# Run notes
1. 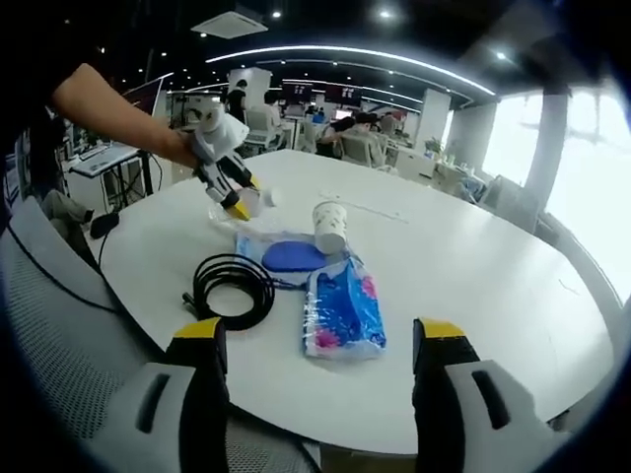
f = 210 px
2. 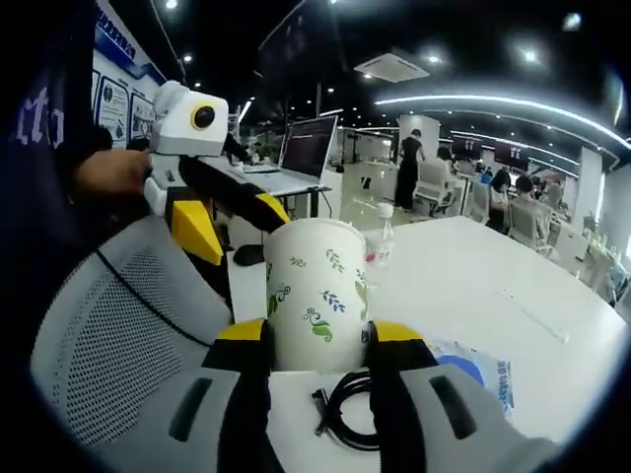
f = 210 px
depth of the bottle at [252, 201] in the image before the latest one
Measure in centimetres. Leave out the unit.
35.6
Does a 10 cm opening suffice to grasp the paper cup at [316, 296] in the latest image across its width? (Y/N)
Y
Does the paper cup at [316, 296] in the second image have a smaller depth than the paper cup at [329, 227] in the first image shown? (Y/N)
Y
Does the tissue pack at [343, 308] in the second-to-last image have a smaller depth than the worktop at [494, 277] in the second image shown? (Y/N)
Y
